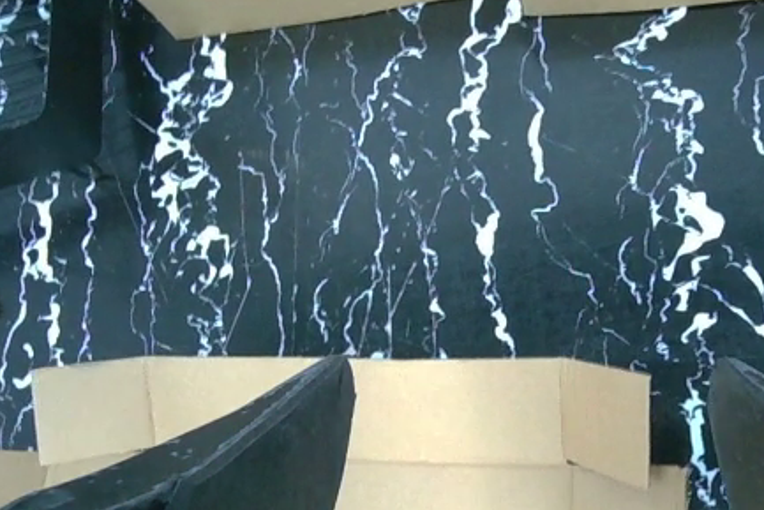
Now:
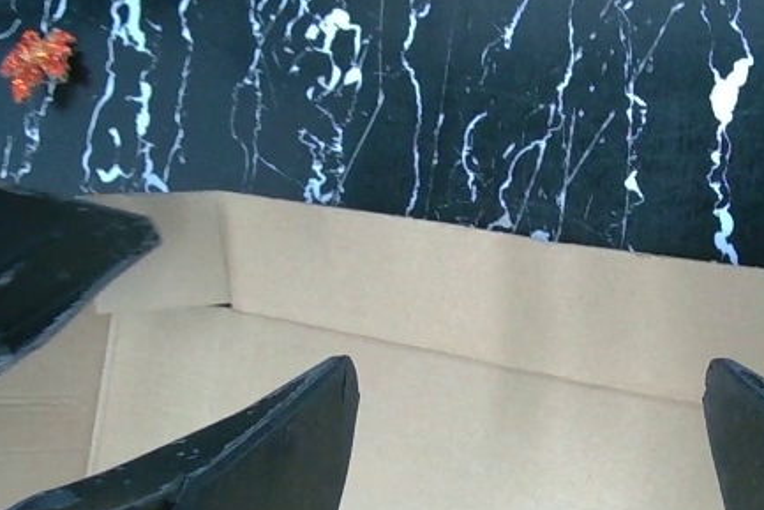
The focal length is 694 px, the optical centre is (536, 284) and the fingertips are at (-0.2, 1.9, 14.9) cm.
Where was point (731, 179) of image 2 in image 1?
[499, 291]
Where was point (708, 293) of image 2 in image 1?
[510, 380]
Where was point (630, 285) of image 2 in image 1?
[454, 382]
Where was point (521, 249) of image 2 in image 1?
[367, 367]
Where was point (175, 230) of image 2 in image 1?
[100, 385]
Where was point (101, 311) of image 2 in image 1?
[42, 462]
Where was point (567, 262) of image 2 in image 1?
[397, 367]
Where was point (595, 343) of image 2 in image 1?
[438, 430]
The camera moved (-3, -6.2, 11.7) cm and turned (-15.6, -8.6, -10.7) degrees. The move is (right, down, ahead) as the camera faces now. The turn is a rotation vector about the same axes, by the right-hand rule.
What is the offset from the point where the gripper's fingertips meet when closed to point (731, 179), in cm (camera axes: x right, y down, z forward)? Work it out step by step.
Same point in image 1: (499, 291)
Lens distortion: small
With the camera's turn undone = (499, 291) rotated by (15.6, 8.6, 10.7) degrees = (622, 101)
Shift in x = 622 - 731 = -109 px
Pixels from centre = 622 - 536 = 86 px
Depth = (focal length * move right - pixels from centre * move ahead) / shift = (694 * (-3) - 86 * 11.7) / (-109) = (-2082 - 1006.2) / (-109) = -3088.2 / (-109) = 28.3 cm
Right of the camera = (x - centre x) * depth / focal length = (731 - 536) * 28.3 / 694 = 8.0 cm
Down from the camera = (y - centre y) * depth / focal length = (179 - 284) * 28.3 / 694 = -4.3 cm
From the fingertips = (right, down, depth) - fingertips = (8.0, -4.3, 28.3) - (-0.2, 1.9, 14.9) = (8.2, -6.2, 13.4) cm
Between the fingers? no
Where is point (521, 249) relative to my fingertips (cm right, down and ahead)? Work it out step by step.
Same point in image 1: (367, 367)
Lens distortion: small
With the camera's turn undone = (367, 367) rotated by (15.6, 8.6, 10.7) degrees = (479, 155)
Shift in y = 155 - 249 = -94 px
Pixels from centre = 155 - 284 = -129 px
Depth = (focal length * move down - pixels from centre * move ahead) / shift = (694 * (-6.2) - (-129) * 11.7) / (-94) = (-4302.8 - (-1509.3)) / (-94) = -2793.5 / (-94) = 29.7 cm
Right of the camera = (x - centre x) * depth / focal length = (521 - 536) * 29.7 / 694 = -0.6 cm
Down from the camera = (y - centre y) * depth / focal length = (249 - 284) * 29.7 / 694 = -1.5 cm
From the fingertips = (right, down, depth) - fingertips = (-0.6, -1.5, 29.7) - (-0.2, 1.9, 14.9) = (-0.4, -3.4, 14.8) cm
Between the fingers? no
